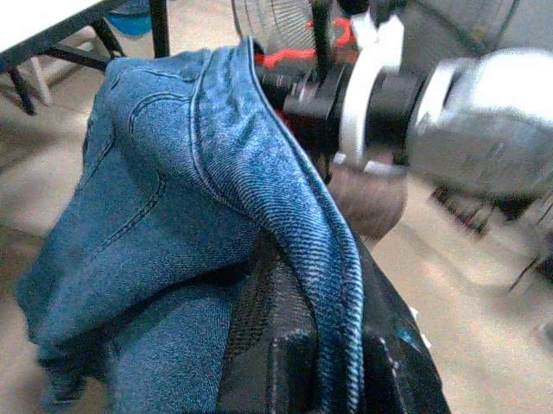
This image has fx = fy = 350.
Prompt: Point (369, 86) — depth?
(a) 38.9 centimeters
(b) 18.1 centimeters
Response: b

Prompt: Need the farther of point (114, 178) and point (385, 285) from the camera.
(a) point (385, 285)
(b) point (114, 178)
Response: b

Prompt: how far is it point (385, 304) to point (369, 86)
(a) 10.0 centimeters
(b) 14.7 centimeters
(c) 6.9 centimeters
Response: b

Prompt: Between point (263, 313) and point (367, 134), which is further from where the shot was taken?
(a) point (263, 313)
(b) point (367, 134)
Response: b

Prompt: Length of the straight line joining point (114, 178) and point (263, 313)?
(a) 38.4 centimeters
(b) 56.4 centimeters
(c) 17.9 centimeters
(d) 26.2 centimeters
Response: c

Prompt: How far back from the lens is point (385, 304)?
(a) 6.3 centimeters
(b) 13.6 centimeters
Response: a

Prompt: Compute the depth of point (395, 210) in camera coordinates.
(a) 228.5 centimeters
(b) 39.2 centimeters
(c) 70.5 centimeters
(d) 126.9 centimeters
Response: c

